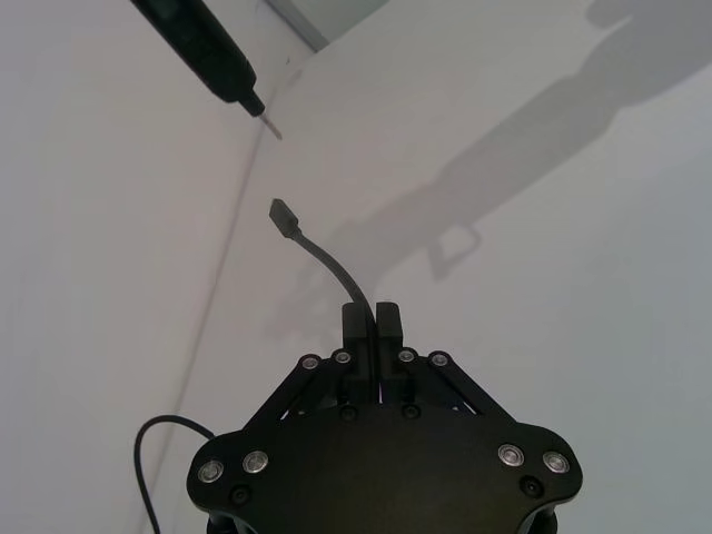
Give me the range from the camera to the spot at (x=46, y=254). The camera is 44.8cm from the spot at (x=46, y=254).
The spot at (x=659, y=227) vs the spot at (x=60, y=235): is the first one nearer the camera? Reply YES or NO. YES.
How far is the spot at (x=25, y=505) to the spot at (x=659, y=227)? roughly 52.7cm
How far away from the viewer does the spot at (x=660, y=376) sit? I'd say 21.9cm.
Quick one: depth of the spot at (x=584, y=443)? Looks like 22.7cm.
